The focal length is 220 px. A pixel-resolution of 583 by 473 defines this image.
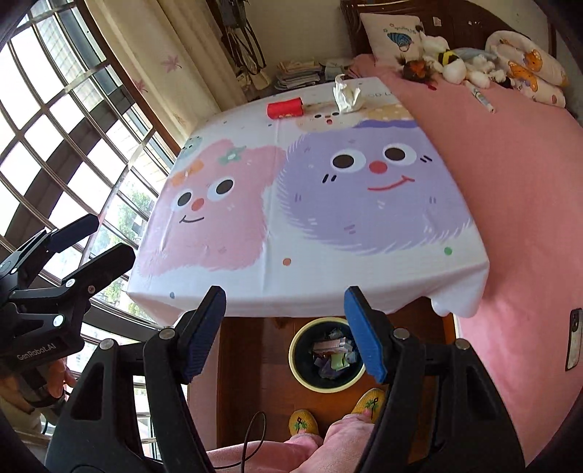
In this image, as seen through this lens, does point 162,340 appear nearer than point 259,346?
Yes

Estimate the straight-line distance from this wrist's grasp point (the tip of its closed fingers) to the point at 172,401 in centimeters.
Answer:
9.4

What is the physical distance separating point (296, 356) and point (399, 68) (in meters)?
1.33

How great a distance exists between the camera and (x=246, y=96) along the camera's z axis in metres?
1.09

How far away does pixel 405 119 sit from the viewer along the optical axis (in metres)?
0.43

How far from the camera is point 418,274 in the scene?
0.843ft

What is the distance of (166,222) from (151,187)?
40.3 cm

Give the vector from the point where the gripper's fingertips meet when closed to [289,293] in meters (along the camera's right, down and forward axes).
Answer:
(0.002, 0.057, 0.172)

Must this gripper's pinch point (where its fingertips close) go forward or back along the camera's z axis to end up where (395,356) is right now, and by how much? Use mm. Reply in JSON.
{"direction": "back", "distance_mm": 63}

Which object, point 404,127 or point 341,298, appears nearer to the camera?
point 341,298

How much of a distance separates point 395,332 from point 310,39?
1.62 meters

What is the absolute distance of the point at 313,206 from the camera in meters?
0.37

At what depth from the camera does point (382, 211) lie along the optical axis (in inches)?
12.80

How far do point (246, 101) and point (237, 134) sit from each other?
62.2cm

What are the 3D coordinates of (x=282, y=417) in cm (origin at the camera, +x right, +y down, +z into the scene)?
(-1.9, 81.2, 68.9)

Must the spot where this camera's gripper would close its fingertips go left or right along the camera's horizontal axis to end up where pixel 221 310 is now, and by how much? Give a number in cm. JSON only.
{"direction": "left", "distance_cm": 3.5}

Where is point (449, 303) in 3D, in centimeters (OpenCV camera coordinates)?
(29.9, 14.4, 31.2)

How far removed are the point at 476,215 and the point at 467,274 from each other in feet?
0.87

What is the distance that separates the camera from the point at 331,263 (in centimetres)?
30.7

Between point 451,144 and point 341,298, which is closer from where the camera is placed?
point 341,298

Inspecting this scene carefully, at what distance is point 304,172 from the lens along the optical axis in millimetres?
422

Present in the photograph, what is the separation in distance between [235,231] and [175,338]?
32.8 centimetres

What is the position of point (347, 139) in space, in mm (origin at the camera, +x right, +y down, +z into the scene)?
(129, -185, 442)

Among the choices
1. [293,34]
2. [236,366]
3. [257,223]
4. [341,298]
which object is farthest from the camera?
[293,34]

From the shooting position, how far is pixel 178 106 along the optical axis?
670 millimetres

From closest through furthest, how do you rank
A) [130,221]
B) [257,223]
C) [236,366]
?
[257,223] < [130,221] < [236,366]

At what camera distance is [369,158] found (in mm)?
393
